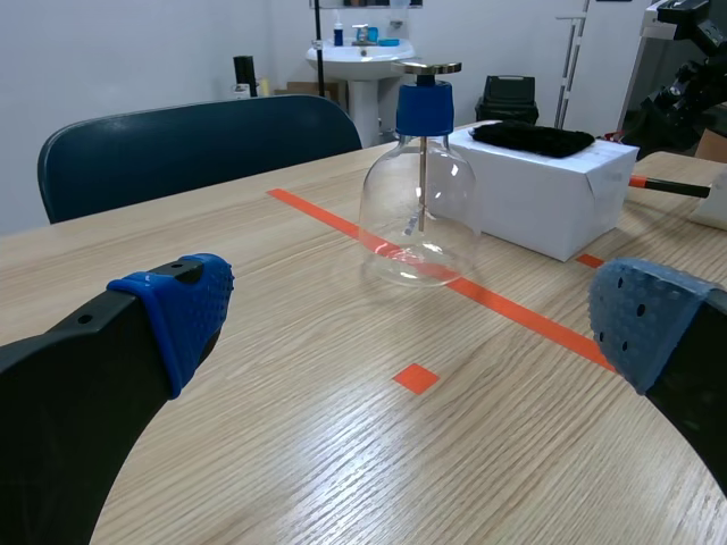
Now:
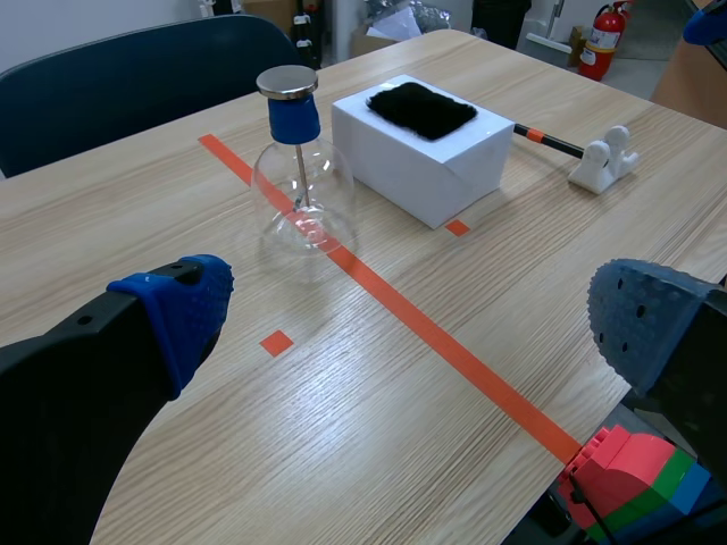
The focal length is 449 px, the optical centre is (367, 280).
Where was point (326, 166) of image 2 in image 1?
[454, 171]
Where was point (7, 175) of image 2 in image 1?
[52, 221]
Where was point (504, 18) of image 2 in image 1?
hidden
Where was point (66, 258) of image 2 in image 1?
hidden
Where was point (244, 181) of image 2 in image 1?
[327, 222]
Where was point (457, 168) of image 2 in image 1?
[594, 184]
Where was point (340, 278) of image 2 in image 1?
[472, 308]
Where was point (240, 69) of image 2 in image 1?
[304, 144]
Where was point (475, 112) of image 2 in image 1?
[592, 139]
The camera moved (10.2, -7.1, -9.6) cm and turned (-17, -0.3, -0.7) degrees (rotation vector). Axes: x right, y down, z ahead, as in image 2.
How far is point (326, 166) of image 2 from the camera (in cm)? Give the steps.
In image 1: (454, 171)
Lens distortion: small
Corrected for the turn = (454, 171) rotated by (17, 0.3, 0.7) degrees = (470, 15)
Shift in y = 15 - 166 = -151 px
Pixels from centre = 15 - 280 = -265 px
Depth = (focal length * move down - pixels from centre * move ahead) / shift = (449 * (-7.1) - (-265) * (-9.6)) / (-151) = (-3187.9 - 2544) / (-151) = -5731.9 / (-151) = 38.0 cm
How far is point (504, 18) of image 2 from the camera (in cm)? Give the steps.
In image 1: hidden, so can't triangulate
Depth by eye: about 240.4 cm
